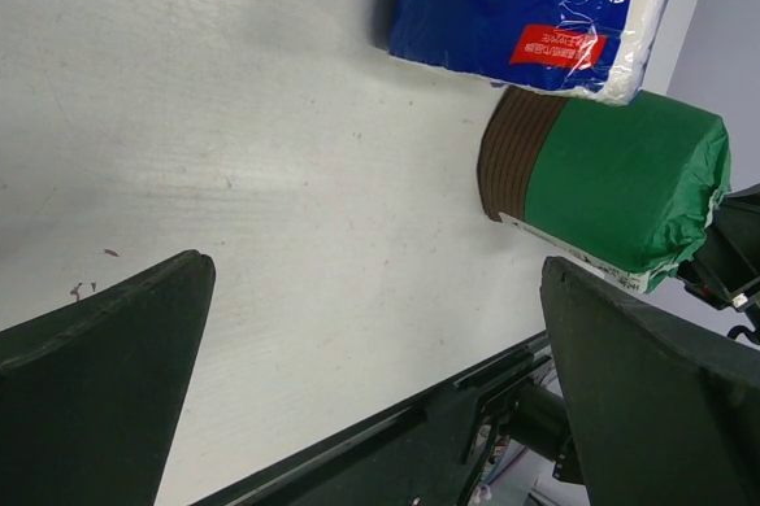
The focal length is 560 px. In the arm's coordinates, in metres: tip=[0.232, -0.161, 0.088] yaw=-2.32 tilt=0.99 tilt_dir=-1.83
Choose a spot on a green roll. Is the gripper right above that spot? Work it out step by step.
Green roll: pixel (604, 175)
Going straight down, the gripper lands at: (188, 183)
Gap right in the picture ≈ 0.211 m
Gap up in the picture ≈ -0.052 m
Picture right, in the arm's axes = (cos(yaw), sin(yaw)) = (cos(-2.32), sin(-2.32)) = (-0.681, -0.732)
Picture up, in the arm's axes = (-sin(yaw), cos(yaw)) = (0.732, -0.681)
Move = gap right · picture right + gap up · picture up = 0.211 · (-0.681, -0.732) + (-0.052) · (0.732, -0.681) = (-0.182, -0.119) m
New position = tip + move = (0.232, -0.161) + (-0.182, -0.119) = (0.050, -0.280) m
Distance to move = √((-0.182)² + (-0.119)²) = 0.217 m
Lined up (within 0.02 m)? 0.217 ≥ 0.02, so no
